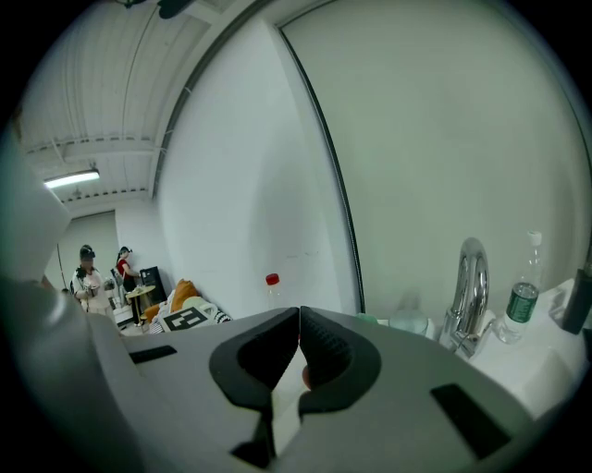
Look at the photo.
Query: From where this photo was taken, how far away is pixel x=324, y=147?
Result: approximately 43.1 centimeters
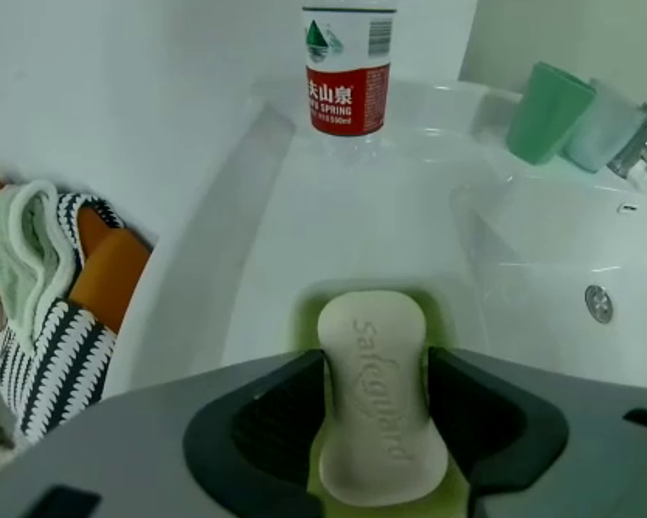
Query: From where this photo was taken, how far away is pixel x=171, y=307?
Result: approximately 18.8 centimeters
